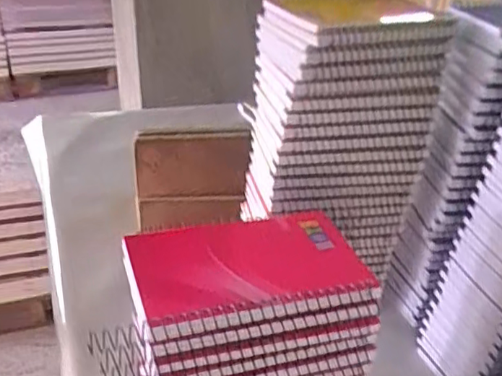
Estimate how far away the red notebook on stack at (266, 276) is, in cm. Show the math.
Opposite edges: (130, 293), (361, 261)
Physical size ≈ 13.2 cm
Size in the image = √((361 - 130)² + (293 - 261)²) = 233 px
Focal length ≈ 570 px
Distance from the camera = focal length · physical size / size in the image = 570 · 13.2 / 233 = 32.3 cm
